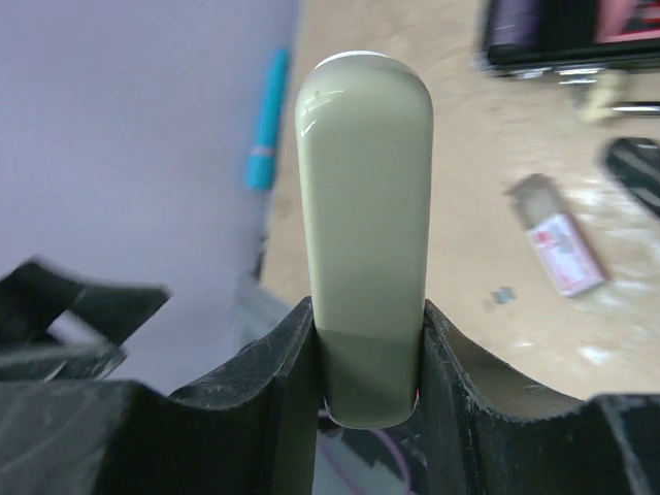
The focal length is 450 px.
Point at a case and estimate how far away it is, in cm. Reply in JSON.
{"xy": [640, 31], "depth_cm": 34.2}
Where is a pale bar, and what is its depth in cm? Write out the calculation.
Location: (364, 206)
Endpoints: (305, 239), (427, 239)
Apparent size = 427 - 305 = 122 px
Physical size: about 2.7 cm
Depth = focal length * physical size / apparent size = 450 * 2.7 / 122 = 10.0 cm
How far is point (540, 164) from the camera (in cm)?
42.1
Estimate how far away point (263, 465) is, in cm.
6.7
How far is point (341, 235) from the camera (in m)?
0.097
